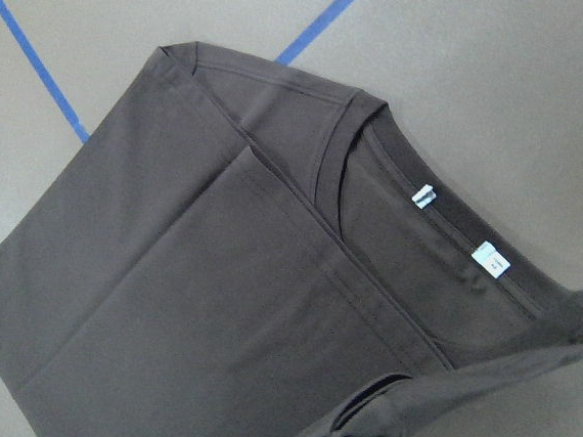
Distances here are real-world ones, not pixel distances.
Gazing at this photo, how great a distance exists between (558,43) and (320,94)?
14.7 cm

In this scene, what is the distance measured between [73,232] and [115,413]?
0.497 ft

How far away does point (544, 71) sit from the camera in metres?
0.279

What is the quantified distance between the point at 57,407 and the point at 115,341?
0.275 feet

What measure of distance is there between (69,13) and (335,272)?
0.326 meters

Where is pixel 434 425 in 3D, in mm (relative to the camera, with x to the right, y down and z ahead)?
(88, 127, 293)

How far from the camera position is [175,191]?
14.38 inches

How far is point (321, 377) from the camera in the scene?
0.320m

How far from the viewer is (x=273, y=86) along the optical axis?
0.339 m

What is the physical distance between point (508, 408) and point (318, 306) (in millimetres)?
129

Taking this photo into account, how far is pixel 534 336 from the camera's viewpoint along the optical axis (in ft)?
0.905

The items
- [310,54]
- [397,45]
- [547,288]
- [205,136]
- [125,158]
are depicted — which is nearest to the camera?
[547,288]

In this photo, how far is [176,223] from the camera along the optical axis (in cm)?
36.4

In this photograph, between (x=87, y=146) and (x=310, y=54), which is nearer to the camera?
(x=310, y=54)

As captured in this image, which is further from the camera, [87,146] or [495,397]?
[87,146]

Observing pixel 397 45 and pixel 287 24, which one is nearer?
pixel 397 45

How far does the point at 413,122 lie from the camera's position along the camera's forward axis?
0.305m

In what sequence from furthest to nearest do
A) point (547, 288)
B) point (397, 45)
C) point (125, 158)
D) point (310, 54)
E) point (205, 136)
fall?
point (125, 158) → point (205, 136) → point (310, 54) → point (397, 45) → point (547, 288)

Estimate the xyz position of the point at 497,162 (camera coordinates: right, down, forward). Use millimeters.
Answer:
(125, -34, 287)

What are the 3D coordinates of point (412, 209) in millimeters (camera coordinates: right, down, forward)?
(78, -6, 303)

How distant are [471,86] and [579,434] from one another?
0.695 ft

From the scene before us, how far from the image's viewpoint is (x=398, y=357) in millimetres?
302

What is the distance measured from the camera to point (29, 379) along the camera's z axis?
0.411 meters
